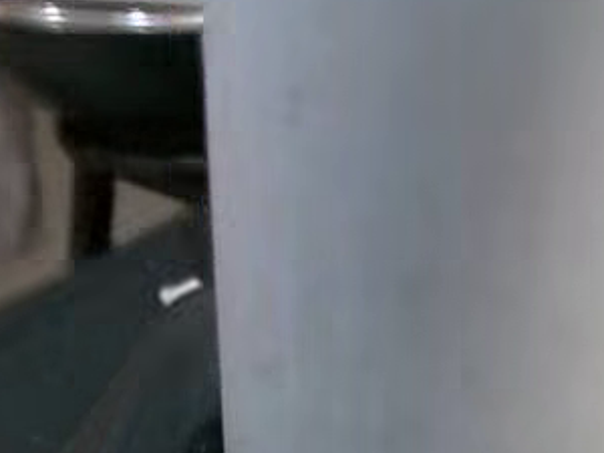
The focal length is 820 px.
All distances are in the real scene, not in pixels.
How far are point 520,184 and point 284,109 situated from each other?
0.050 ft

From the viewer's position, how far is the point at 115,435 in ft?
0.21

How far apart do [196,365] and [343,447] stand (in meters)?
0.02

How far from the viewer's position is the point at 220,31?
0.179 ft

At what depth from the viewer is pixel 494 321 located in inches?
1.96

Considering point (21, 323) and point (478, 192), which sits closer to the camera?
point (478, 192)

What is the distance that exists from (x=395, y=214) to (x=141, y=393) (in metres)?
0.03

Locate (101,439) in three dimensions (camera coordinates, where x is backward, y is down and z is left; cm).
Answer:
(-6.6, 1.7, 1.6)

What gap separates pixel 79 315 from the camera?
378 millimetres

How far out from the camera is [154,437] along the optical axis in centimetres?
6.4

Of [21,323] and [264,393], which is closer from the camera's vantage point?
[264,393]

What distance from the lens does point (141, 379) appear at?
7.1 centimetres

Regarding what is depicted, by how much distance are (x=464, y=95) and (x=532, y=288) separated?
0.49 inches

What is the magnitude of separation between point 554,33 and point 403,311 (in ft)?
0.06

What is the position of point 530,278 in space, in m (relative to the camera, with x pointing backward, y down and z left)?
(-0.049, 0.003, -0.014)

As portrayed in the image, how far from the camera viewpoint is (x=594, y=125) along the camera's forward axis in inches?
1.88

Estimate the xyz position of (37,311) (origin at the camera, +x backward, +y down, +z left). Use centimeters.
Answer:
(-38.0, 3.9, 12.2)

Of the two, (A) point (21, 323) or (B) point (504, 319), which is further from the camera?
(A) point (21, 323)

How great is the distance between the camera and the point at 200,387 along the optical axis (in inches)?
2.69

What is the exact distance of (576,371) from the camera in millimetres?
51
